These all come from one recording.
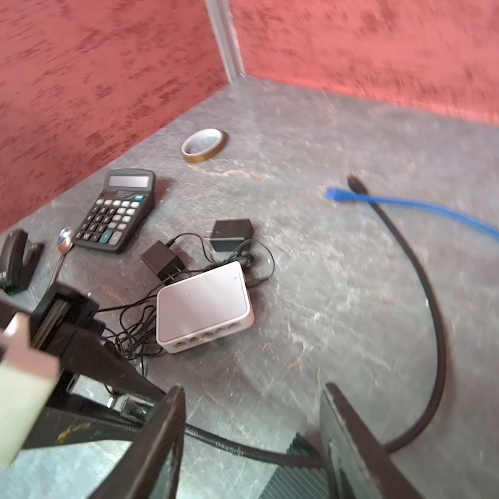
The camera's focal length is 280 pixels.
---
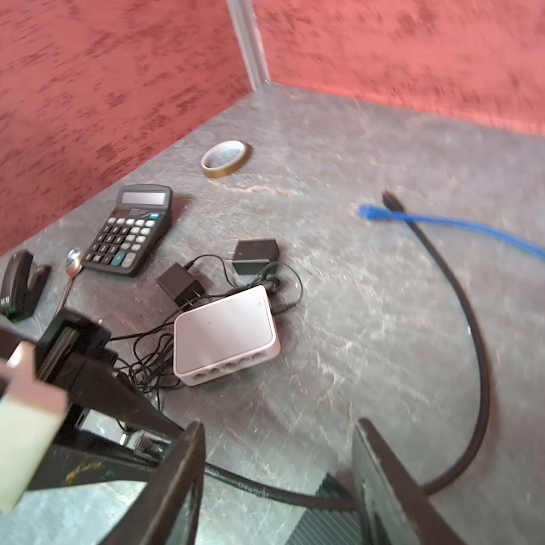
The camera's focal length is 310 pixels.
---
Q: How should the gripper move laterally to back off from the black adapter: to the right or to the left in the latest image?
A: right
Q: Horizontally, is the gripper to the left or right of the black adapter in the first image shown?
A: right
